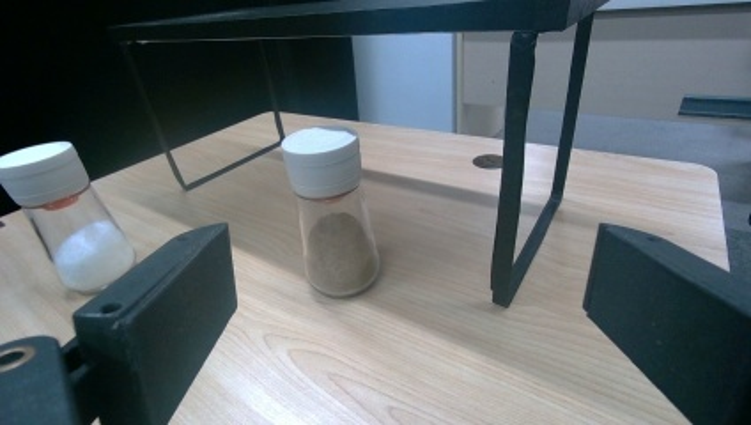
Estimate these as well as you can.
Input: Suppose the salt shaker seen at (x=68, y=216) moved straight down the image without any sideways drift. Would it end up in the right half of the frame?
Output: no
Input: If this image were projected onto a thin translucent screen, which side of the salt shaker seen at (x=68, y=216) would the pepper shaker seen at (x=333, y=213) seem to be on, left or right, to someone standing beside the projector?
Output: right
